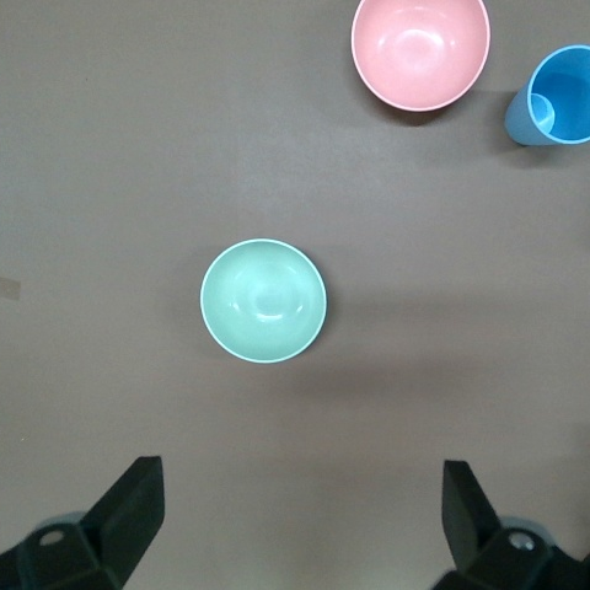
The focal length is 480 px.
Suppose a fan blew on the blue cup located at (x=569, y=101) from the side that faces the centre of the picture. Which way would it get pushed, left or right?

right

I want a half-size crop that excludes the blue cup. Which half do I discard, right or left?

right

